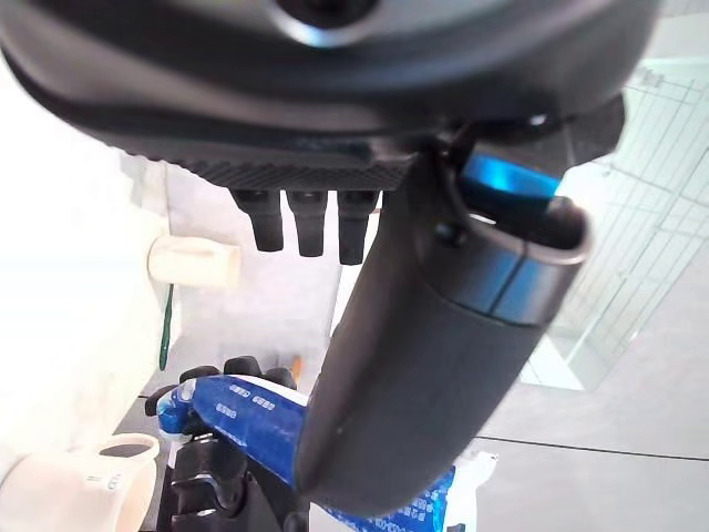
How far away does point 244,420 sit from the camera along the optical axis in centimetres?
14.7

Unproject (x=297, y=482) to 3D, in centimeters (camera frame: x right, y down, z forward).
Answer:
(-1.3, 4.6, 7.3)

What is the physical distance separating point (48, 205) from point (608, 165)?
2.723 feet

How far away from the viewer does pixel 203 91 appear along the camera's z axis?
4.7 centimetres

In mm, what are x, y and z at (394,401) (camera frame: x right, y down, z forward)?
(7, 23, 62)

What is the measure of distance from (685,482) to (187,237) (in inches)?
51.53

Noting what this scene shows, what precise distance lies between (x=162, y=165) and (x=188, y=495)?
18.82 inches

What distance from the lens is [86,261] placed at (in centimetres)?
45.4

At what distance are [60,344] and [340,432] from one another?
455 millimetres

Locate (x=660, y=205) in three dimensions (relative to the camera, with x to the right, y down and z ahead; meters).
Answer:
(0.543, -0.126, 0.587)

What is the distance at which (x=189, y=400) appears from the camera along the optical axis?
170 millimetres

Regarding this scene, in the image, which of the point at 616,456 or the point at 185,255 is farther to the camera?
the point at 616,456

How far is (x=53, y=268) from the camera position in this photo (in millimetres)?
421

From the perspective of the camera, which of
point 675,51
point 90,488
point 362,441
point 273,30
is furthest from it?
point 675,51

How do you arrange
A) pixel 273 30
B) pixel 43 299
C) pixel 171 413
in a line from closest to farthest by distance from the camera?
1. pixel 273 30
2. pixel 171 413
3. pixel 43 299

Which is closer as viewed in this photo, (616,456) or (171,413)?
(171,413)

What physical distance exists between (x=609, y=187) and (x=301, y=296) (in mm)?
582

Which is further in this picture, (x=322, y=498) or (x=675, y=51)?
(x=675, y=51)

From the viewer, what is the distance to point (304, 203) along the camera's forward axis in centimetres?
13.5

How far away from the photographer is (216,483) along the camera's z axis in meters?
0.161

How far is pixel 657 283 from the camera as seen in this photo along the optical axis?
0.653m

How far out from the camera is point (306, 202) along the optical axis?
0.439ft

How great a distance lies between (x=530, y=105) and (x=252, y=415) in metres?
0.148
